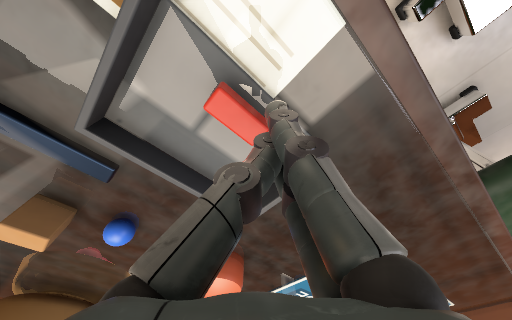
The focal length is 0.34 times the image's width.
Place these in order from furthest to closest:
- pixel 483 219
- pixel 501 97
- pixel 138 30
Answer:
pixel 501 97
pixel 483 219
pixel 138 30

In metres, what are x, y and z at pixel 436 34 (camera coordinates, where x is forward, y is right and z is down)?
(0.803, 0.761, -0.529)

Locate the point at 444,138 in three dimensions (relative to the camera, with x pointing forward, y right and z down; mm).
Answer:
(215, 213, -24)

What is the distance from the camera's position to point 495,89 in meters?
0.936

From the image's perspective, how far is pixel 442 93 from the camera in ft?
3.105

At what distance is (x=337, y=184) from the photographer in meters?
0.060

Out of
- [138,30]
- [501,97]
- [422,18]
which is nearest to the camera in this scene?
[138,30]

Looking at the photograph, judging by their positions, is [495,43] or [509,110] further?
[509,110]

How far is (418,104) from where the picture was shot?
0.192 metres

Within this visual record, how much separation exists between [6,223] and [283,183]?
33.1 centimetres

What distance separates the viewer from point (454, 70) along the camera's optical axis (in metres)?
0.885

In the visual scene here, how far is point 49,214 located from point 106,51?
0.252m

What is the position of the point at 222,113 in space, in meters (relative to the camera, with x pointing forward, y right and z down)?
(0.157, -0.028, -0.038)

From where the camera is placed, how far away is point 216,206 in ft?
0.214

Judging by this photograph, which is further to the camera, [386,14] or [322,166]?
[386,14]

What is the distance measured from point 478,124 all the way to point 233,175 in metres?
1.578

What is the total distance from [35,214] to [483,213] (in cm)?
62.8

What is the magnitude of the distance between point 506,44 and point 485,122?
0.401 m

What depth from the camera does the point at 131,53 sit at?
149 mm

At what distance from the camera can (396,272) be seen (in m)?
0.038

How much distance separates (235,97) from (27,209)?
30.3 centimetres

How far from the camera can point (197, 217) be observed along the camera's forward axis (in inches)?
2.42

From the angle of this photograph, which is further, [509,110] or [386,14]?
[509,110]
